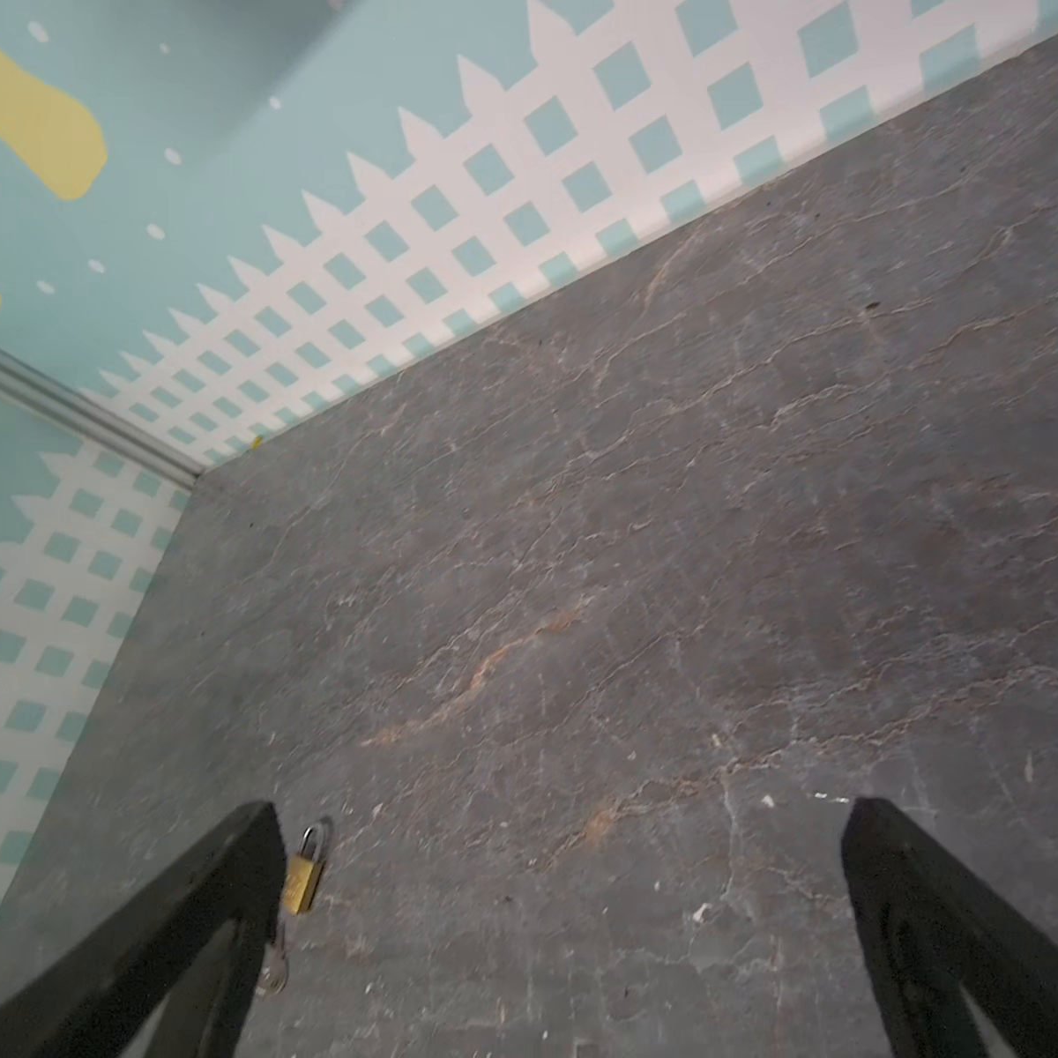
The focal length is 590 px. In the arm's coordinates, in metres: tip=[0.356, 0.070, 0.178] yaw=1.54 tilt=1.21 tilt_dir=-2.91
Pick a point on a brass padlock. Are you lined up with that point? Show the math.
Brass padlock: pixel (307, 865)
Spot straight below the gripper: (832, 923)
Offset right in the picture ≈ -0.285 m
Offset up in the picture ≈ 0.041 m
Picture right, in the arm's axes = (cos(yaw), sin(yaw)) = (cos(1.54), sin(1.54)) = (0.031, 1.000)
Picture up, in the arm's axes = (-sin(yaw), cos(yaw)) = (-1.000, 0.031)
Move = offset right × picture right + offset up × picture up = -0.285 × (0.031, 1.000) + 0.041 × (-1.000, 0.031) = (-0.050, -0.284) m
Goal = tip + move = (0.356, 0.070) + (-0.050, -0.284) = (0.306, -0.214) m
Length of the move = √((-0.050)² + (-0.284)²) = 0.288 m
Lined up (within 0.02 m)? 0.288 ≥ 0.02, so no
